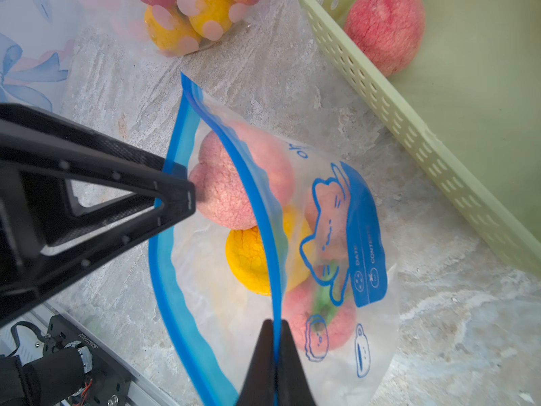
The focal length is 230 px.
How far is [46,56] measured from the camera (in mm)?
481

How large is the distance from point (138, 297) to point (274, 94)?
32.2cm

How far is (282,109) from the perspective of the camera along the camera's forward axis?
0.889 ft

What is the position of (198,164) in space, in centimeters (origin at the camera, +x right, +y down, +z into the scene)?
(-4.2, -2.0, 13.3)

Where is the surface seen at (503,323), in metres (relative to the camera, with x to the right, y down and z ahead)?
(0.191, 0.092, 0.179)

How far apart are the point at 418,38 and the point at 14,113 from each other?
0.27 m

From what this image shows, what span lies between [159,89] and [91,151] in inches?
12.29

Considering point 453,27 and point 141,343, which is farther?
point 141,343

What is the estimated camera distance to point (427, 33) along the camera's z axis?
218mm

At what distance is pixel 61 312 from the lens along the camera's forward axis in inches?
15.78

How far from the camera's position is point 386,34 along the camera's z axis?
180 millimetres

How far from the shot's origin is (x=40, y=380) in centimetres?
30.7

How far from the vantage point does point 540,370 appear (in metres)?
0.17

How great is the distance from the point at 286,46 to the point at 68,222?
10.71 inches

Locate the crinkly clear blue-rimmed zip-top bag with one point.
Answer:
(366, 242)

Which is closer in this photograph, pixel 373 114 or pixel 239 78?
pixel 373 114

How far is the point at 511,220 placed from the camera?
0.401ft

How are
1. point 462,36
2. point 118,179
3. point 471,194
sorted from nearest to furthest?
1. point 118,179
2. point 471,194
3. point 462,36
